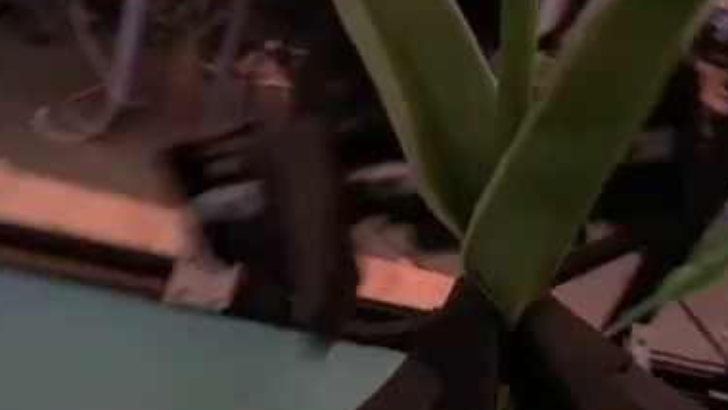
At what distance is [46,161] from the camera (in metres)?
2.408

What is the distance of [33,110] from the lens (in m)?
2.712

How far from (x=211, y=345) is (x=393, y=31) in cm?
47.7

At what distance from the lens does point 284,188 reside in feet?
0.631

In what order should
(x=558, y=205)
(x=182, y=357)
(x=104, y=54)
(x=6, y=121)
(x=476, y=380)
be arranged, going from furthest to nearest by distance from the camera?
(x=104, y=54)
(x=6, y=121)
(x=182, y=357)
(x=558, y=205)
(x=476, y=380)

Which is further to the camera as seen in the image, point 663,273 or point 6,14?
point 6,14

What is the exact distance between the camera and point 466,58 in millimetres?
105

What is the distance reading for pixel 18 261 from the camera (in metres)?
0.562

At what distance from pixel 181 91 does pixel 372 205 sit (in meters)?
3.322

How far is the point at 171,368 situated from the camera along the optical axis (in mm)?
508

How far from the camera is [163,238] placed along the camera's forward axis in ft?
2.172

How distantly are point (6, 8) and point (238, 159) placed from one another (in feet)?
12.770

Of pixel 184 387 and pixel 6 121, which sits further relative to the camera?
pixel 6 121

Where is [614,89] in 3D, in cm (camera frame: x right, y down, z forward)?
(3.7, -1.7, 8.8)

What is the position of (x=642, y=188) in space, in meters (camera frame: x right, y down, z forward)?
(0.096, -0.006, 0.203)

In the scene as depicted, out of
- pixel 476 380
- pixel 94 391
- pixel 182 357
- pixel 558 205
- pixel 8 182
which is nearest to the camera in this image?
pixel 476 380

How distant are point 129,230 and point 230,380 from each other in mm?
225

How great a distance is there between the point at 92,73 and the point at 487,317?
11.353 ft

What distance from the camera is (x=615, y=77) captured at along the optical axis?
0.087 metres

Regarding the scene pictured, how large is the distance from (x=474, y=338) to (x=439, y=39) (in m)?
0.052

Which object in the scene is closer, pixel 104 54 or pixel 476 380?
pixel 476 380

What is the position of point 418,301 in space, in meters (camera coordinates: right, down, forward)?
(0.064, 0.110, 0.703)

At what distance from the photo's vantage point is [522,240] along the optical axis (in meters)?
0.096
